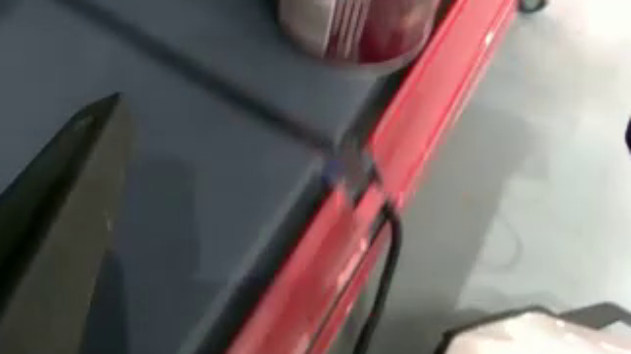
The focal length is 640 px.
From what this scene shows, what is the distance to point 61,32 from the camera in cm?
24.5

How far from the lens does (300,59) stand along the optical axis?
0.818ft

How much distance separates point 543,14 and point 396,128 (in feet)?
4.30

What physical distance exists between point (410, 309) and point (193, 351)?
962 mm

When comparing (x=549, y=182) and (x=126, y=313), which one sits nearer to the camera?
(x=126, y=313)

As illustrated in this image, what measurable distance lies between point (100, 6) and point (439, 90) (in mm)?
143

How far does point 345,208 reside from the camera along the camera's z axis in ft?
0.79

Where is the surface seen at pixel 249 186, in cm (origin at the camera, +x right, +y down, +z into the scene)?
(-2.3, 0.4, 22.9)

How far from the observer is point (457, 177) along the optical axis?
1.24m

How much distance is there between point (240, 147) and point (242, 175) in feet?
0.04

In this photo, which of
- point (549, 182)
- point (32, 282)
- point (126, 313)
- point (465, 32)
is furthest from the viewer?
point (549, 182)

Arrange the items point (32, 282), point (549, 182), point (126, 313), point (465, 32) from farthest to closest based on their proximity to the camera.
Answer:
point (549, 182) → point (465, 32) → point (126, 313) → point (32, 282)

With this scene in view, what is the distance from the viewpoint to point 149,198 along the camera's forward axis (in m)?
0.22

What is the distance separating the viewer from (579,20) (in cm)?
142.5

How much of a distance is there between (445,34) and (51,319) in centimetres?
21.3

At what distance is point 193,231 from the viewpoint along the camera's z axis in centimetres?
22.1

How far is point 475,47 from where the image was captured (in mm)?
295

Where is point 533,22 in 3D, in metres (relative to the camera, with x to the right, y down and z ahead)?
(0.488, -0.345, 1.411)

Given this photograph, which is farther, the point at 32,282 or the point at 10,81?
the point at 10,81

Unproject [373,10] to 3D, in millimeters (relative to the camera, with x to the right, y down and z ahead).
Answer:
(20, -56, 216)

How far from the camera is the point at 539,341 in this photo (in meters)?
0.94

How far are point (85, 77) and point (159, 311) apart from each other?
0.303 ft

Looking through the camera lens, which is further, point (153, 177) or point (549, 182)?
point (549, 182)
